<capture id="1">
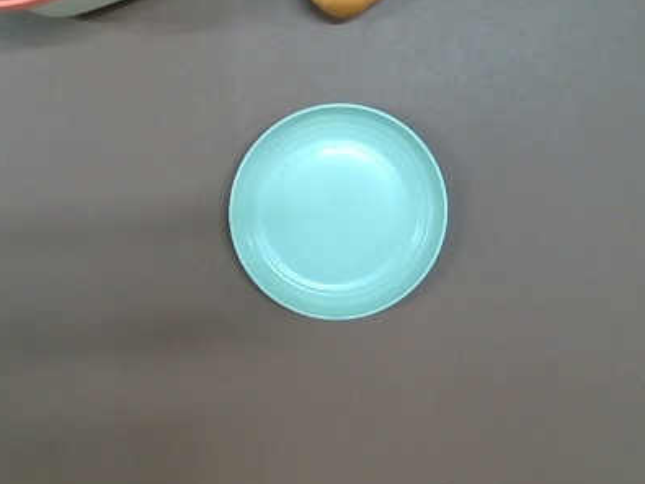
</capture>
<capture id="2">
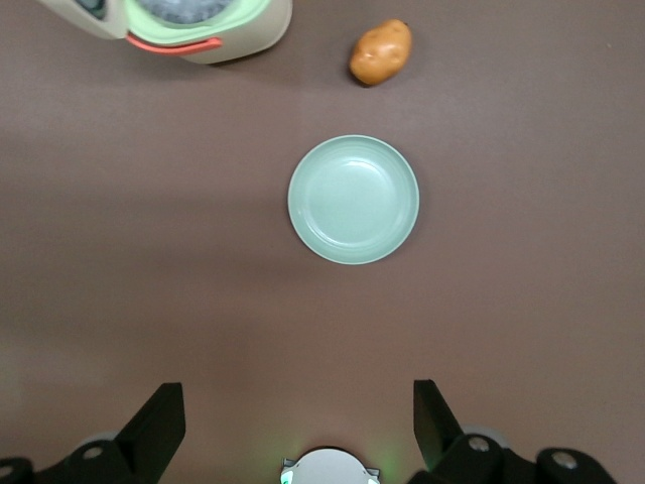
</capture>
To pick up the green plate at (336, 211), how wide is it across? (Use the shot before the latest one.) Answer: Roughly 8 inches.
